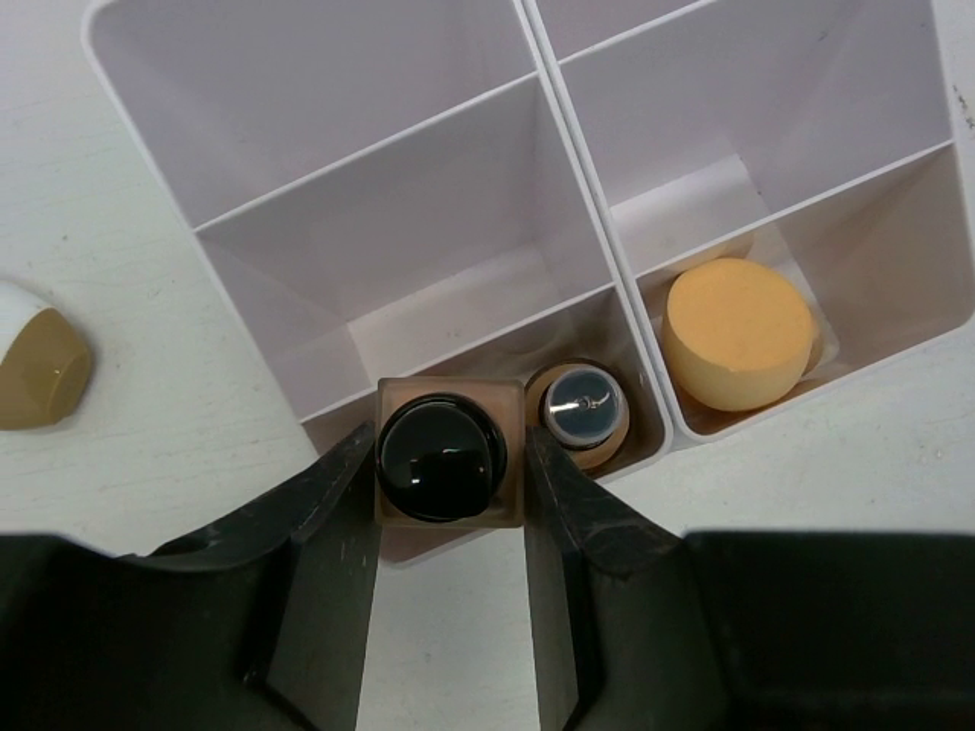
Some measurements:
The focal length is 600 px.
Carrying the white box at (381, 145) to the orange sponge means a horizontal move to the right in the frame.
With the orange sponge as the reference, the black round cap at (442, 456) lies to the left in the picture.
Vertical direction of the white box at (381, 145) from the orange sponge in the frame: up
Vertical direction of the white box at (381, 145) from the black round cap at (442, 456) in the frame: up
